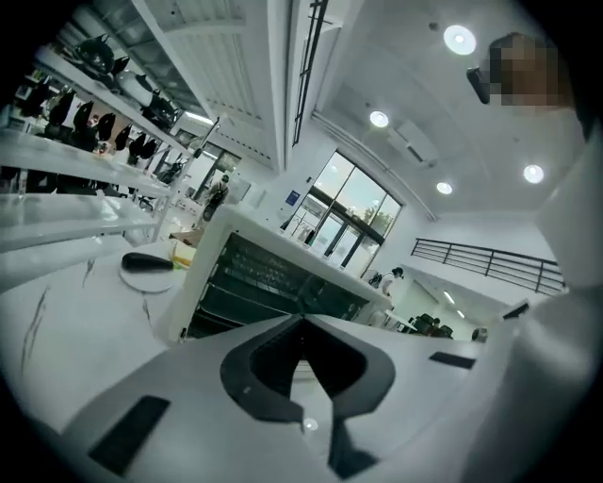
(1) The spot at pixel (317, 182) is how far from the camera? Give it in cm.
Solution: The spot at pixel (317, 182) sits about 444.1 cm away.
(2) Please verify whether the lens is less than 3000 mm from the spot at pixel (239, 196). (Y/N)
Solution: N
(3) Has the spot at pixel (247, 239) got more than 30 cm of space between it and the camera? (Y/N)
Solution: N
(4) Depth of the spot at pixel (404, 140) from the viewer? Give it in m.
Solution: It's roughly 2.980 m from the lens.
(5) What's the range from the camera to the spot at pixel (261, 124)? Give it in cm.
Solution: 235.3 cm, roughly.
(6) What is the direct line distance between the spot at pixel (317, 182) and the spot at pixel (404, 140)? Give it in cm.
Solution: My estimate is 296.6 cm.
